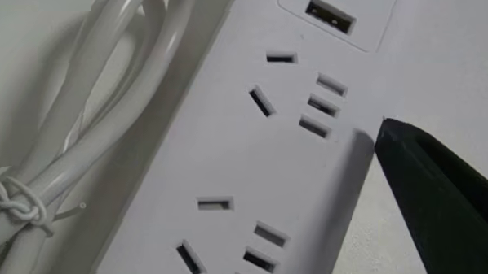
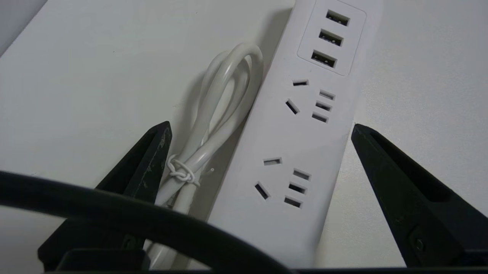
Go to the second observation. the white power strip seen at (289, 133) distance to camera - 0.111 meters
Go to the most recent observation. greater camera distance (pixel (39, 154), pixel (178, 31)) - Pixel (178, 31)
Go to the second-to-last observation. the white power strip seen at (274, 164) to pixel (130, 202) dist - 0.036 meters
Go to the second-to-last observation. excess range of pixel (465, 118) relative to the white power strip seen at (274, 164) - 0.061 meters
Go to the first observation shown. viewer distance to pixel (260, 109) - 0.133 meters
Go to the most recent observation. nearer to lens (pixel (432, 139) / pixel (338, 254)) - Pixel (338, 254)
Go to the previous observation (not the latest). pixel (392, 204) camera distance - 0.172 meters
